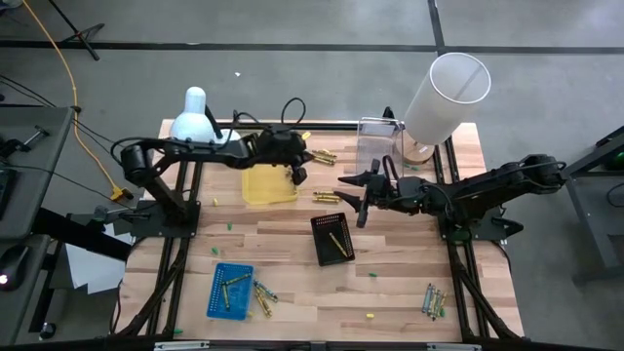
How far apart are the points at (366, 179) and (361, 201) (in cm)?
6.1
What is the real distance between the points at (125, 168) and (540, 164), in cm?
92.2
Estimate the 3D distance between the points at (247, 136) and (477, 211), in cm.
67.4
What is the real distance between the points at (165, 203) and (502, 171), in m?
0.862
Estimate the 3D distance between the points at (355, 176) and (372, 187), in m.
0.095
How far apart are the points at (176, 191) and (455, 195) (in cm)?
76.4
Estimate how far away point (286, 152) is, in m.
0.897
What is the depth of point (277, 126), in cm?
83.6
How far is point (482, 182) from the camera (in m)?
0.715
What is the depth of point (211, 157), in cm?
77.1
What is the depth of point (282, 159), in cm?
90.6
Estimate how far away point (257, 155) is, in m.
0.826
